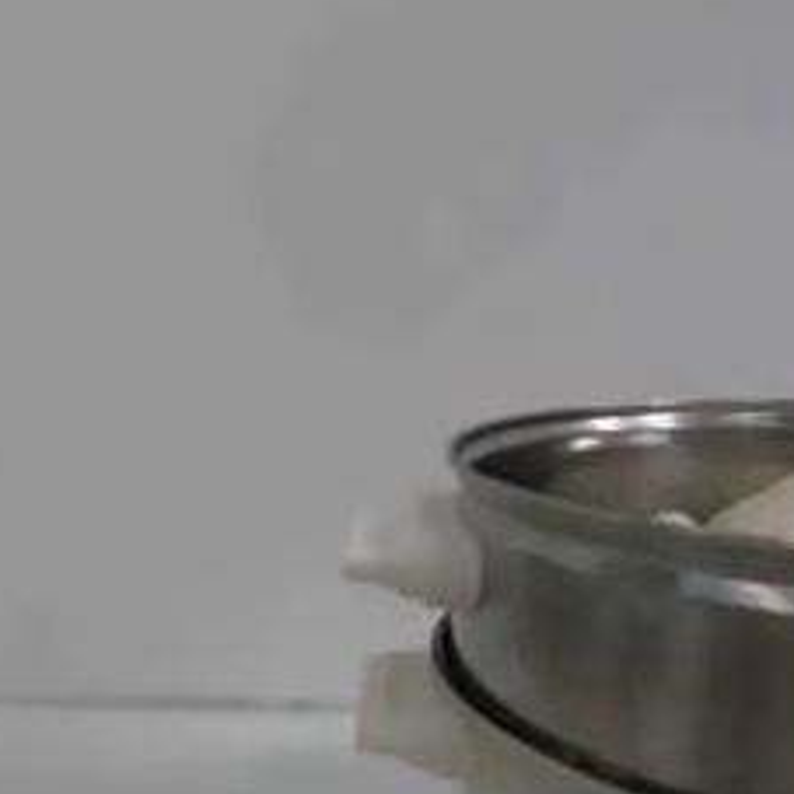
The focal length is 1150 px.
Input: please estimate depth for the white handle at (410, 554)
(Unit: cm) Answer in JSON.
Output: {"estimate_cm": 37}
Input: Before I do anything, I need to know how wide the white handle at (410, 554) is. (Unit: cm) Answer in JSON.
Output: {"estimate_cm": 4}
